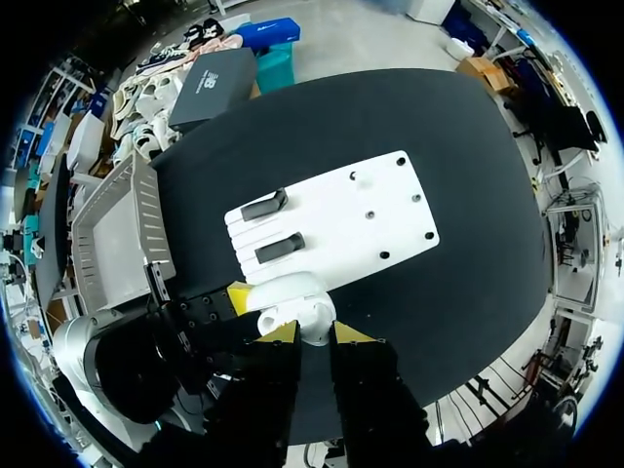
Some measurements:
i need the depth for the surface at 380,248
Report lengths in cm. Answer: 28.4
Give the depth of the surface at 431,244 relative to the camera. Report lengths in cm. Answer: 28.3
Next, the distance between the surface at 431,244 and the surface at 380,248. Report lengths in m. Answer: 0.086
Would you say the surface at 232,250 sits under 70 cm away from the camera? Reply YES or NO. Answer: YES
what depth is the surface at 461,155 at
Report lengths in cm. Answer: 28.6
